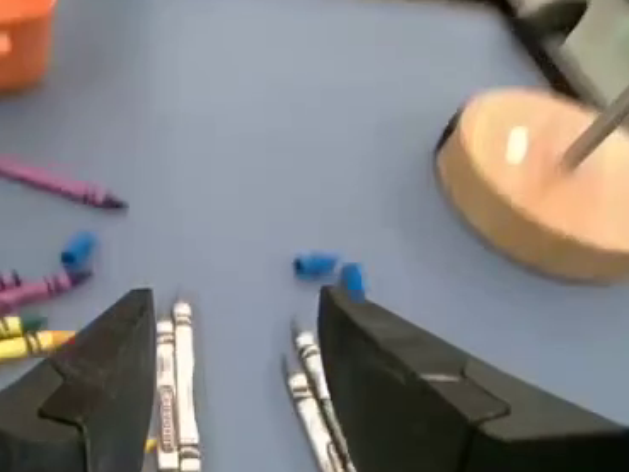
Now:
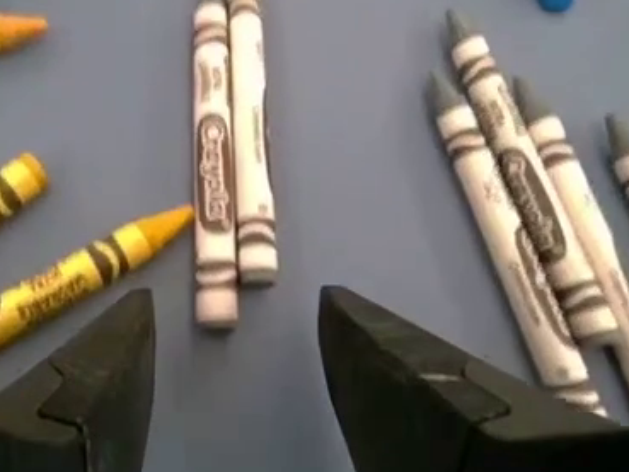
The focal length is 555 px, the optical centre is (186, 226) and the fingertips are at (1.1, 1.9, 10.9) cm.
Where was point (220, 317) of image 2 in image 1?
out of view
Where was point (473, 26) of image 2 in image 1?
[305, 326]
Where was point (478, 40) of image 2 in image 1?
[308, 334]
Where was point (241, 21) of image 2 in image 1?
[181, 330]
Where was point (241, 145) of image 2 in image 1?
[181, 401]
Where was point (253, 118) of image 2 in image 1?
[187, 385]
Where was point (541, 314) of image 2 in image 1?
out of view
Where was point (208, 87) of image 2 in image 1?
[163, 369]
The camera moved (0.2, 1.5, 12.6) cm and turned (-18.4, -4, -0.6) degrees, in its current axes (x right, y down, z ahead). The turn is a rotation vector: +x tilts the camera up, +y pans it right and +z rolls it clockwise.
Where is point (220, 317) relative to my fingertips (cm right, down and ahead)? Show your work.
In image 1: out of view, so can't triangulate
Estimated depth ≈ 11.2 cm
Right of the camera = (x − centre x) × depth / focal length = (220 − 186) × 11.2 / 555 = 0.7 cm
Down from the camera = (y − centre y) × depth / focal length = (317 − 226) × 11.2 / 555 = 1.8 cm
From the fingertips = (right, down, depth) − fingertips = (0.7, 1.8, 11.2) − (1.1, 1.9, 10.9) = (-0.4, -0.1, 0.3) cm
Is that point where the fingertips would close? yes
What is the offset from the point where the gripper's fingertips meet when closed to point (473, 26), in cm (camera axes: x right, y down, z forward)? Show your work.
In image 1: (305, 326)
Lens distortion: small
With the camera's turn undone = (305, 326) rotated by (18.4, 4, 0.6) degrees = (346, 148)
Disparity in x = 346 − 473 = -127 px
Pixels from centre = 346 − 186 = 160 px
Depth = (focal length × move right − pixels from centre × move ahead) / disparity = (555 × 0.2 − 160 × 12.6) / (-127) = (111 − 2016) / (-127) = -1905 / (-127) = 15.0 cm
Right of the camera = (x − centre x) × depth / focal length = (473 − 186) × 15.0 / 555 = 7.8 cm
Down from the camera = (y − centre y) × depth / focal length = (26 − 226) × 15.0 / 555 = -5.4 cm
From the fingertips = (right, down, depth) − fingertips = (7.8, -5.4, 15.0) − (1.1, 1.9, 10.9) = (6.7, -7.3, 4.1) cm
Is that point where the fingertips would close? no
